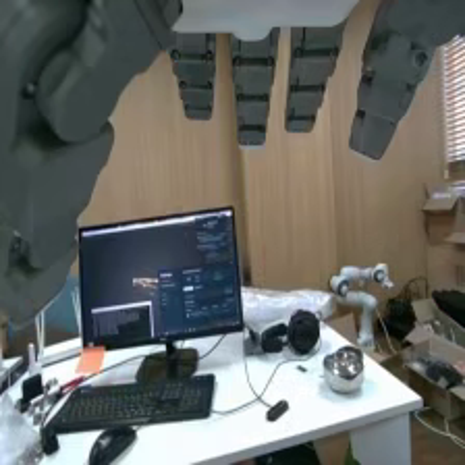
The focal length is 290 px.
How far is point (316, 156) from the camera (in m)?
2.694
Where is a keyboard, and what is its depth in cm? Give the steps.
Location: (88, 409)
Opposite edges: (59, 411), (212, 395)
Size in pixels = √((212 - 59)² + (411 - 395)²) = 154 px
Actual size ≈ 44.1 cm
Distance from the camera = focal length × actual size / size in pixels = 290 × 44.1 / 154 = 83.0 cm
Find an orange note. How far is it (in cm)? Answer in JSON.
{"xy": [90, 360], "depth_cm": 93.8}
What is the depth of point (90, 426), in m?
0.750
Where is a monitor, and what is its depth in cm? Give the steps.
Location: (167, 279)
Opposite edges: (82, 299), (239, 286)
Size in pixels = √((239 - 82)² + (299 - 286)²) = 158 px
Actual size ≈ 54.2 cm
Distance from the camera = focal length × actual size / size in pixels = 290 × 54.2 / 158 = 99.5 cm
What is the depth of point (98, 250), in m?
0.987
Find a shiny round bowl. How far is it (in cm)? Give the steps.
Location: (345, 366)
Opposite edges: (324, 370), (362, 370)
Size in pixels = 362 - 324 = 38 px
Actual size ≈ 10.0 cm
Distance from the camera = focal length × actual size / size in pixels = 290 × 10.0 / 38 = 76.3 cm
